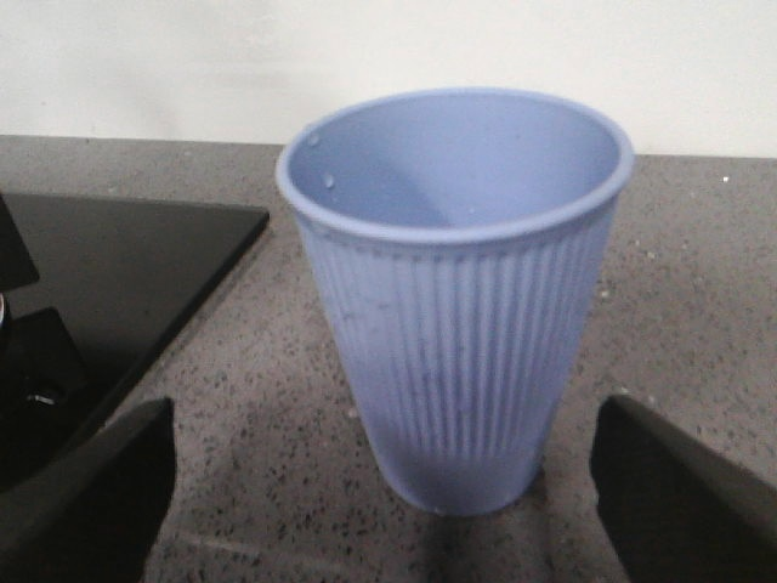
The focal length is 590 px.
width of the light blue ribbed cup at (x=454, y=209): 7.0 cm.
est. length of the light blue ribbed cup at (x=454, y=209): 10.9 cm.
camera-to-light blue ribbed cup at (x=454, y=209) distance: 18.6 cm.
